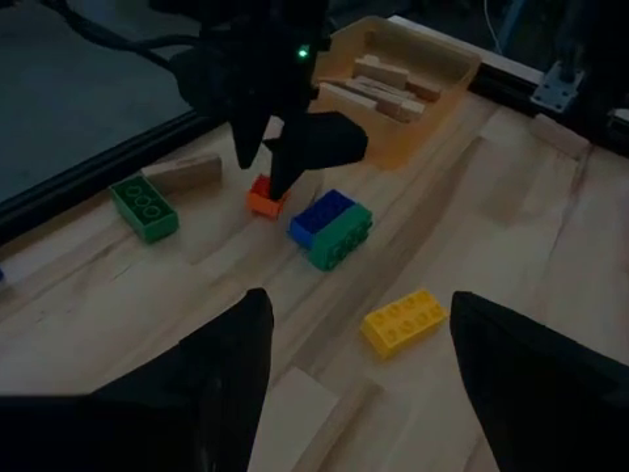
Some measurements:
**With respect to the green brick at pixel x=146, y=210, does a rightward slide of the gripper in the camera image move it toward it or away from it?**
away from it

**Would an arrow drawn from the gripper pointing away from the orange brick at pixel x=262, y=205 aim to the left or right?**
right

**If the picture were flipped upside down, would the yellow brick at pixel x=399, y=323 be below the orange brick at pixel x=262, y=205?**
no

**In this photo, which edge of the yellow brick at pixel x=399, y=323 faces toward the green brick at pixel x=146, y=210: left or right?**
left

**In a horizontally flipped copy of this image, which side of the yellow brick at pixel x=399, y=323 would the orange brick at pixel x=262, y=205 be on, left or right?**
right

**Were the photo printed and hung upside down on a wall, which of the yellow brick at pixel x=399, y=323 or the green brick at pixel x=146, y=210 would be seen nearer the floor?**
the green brick

